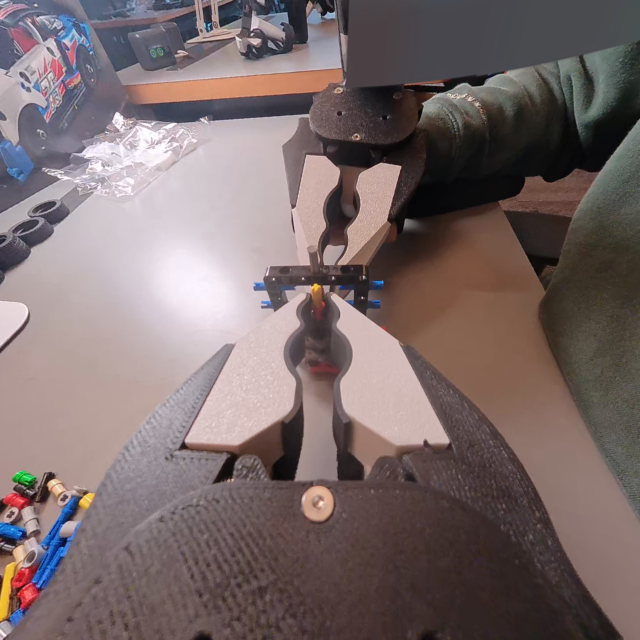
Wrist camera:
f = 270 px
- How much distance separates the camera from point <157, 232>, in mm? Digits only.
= 333
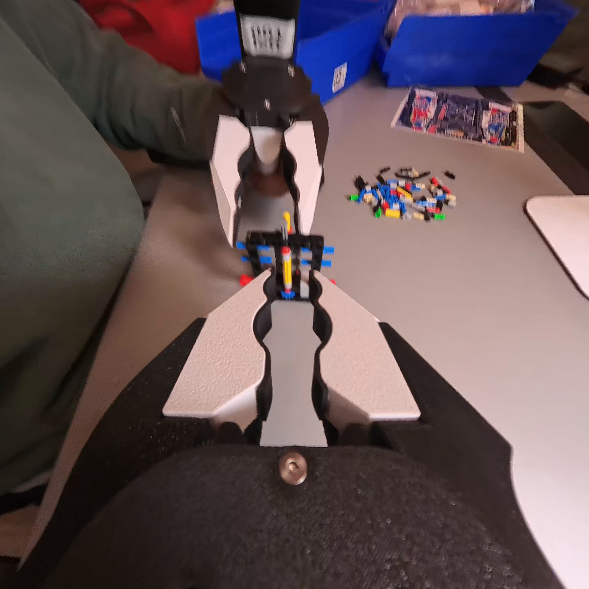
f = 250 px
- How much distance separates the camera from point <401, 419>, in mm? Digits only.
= 62
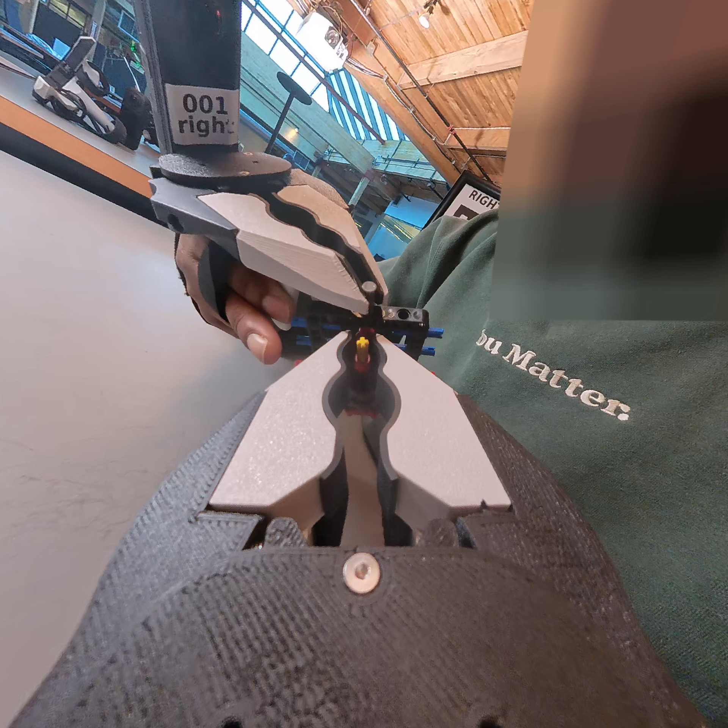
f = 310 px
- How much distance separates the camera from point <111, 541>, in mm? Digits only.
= 129
